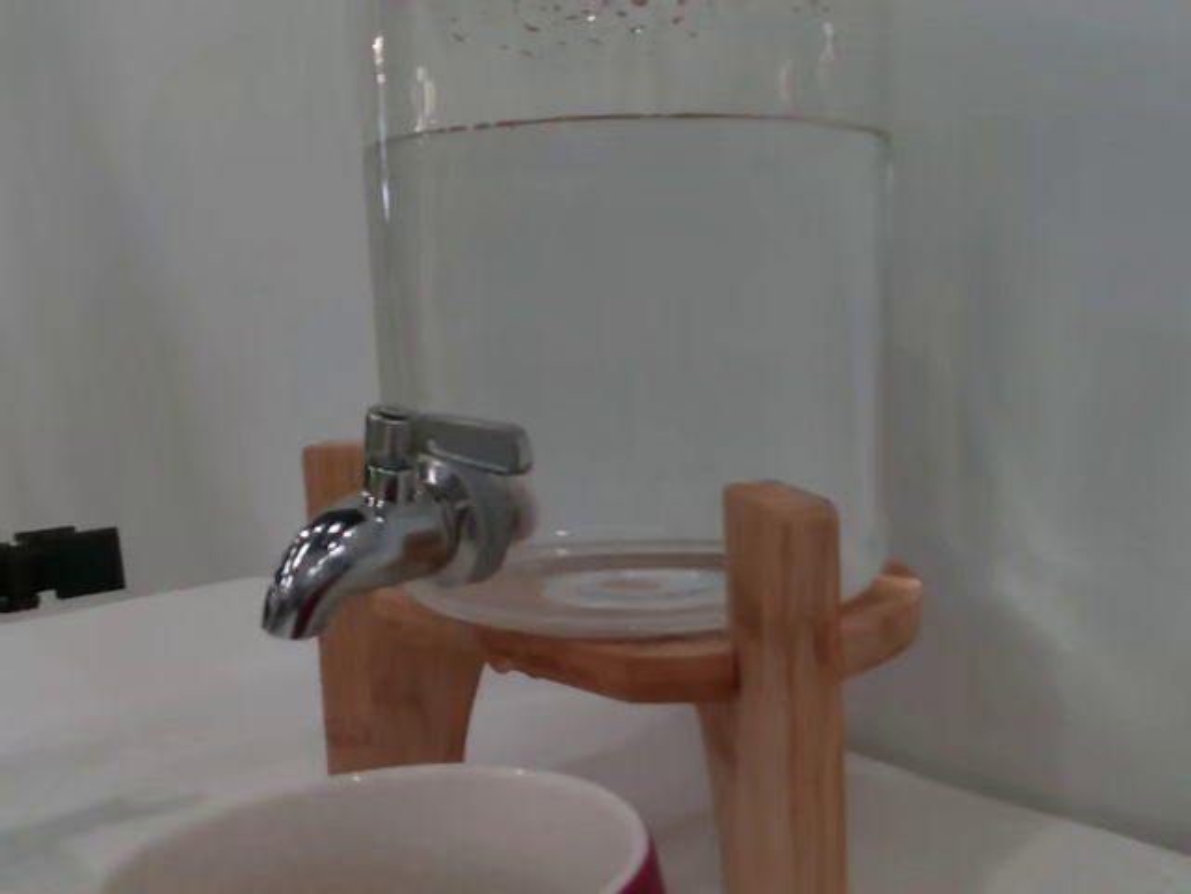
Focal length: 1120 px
- If the image were mistakenly rotated a full 360 degrees, which side of centre would the spout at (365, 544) land on, right or left?
A: left
B: right
- A
- Would cropping away the right half of the photo leave the spout in it?
A: no
B: yes
- B
